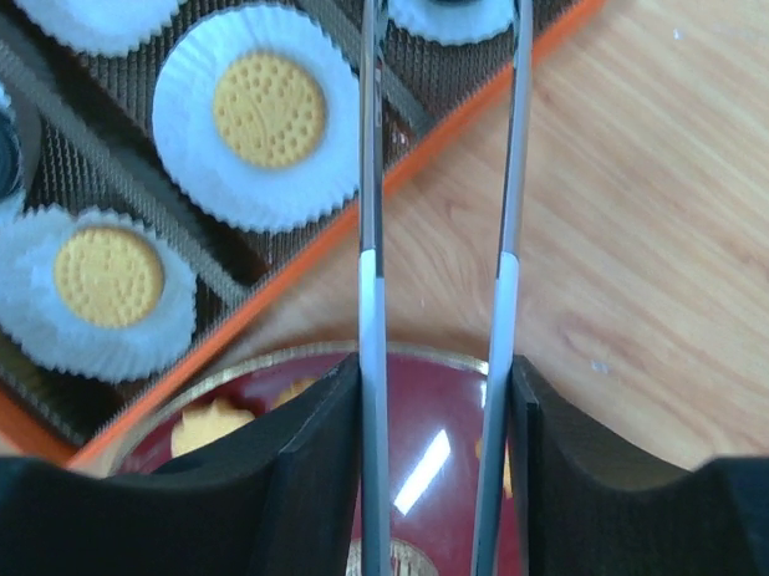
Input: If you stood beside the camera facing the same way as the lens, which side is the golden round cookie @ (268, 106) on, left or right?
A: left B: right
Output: A: left
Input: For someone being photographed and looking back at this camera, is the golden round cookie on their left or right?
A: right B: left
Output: A: right
